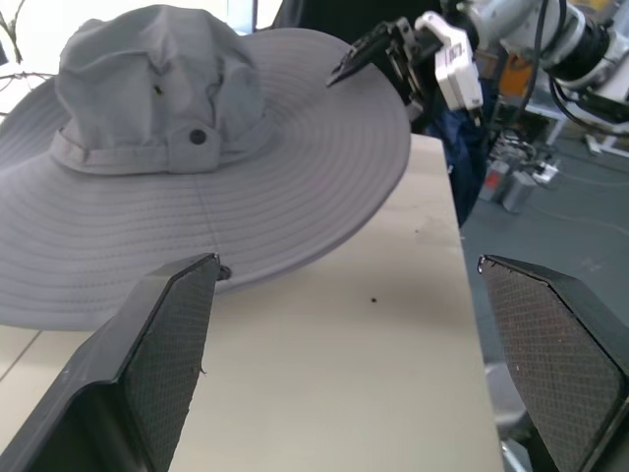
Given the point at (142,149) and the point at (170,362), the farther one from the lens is the point at (142,149).
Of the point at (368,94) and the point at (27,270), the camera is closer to the point at (27,270).
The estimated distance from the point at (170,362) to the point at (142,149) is 19.8 cm.
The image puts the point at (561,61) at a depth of 36.6 cm.
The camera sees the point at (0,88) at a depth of 65.8 cm.
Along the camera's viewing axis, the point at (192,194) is 23.0 cm out.
